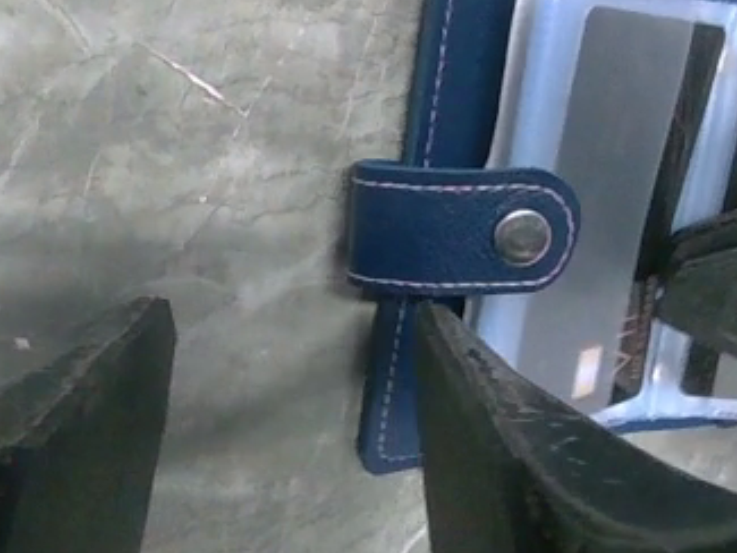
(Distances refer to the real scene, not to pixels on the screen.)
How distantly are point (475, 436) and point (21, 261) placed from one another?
8.2cm

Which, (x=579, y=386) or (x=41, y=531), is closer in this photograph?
(x=41, y=531)

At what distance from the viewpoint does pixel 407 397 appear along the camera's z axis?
0.589 ft

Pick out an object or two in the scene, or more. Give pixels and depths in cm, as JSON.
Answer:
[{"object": "card holder", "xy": [463, 78], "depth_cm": 15.9}]

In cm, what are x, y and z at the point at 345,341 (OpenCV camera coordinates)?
(-0.5, 1.2, 17.3)

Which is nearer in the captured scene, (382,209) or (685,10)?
(382,209)

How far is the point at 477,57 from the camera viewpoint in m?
0.158

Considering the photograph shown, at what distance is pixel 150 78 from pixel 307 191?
3.5 centimetres

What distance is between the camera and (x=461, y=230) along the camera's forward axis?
153 mm

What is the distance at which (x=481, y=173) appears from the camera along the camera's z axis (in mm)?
152

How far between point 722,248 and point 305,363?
93mm

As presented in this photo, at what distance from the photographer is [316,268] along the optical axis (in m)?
0.164

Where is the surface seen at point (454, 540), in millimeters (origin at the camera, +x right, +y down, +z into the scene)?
(10, 30, 105)

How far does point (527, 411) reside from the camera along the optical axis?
0.098 m

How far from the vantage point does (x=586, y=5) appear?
6.22 inches

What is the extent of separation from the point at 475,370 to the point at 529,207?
0.050 metres

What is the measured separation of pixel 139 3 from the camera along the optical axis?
134 millimetres

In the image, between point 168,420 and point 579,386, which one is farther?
point 579,386
